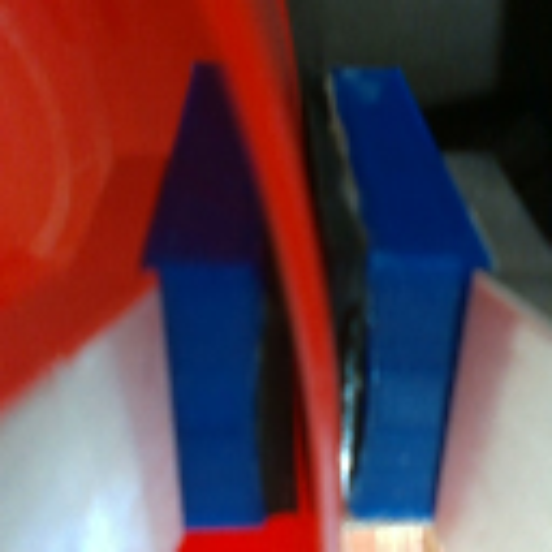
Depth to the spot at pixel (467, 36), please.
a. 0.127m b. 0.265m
b.
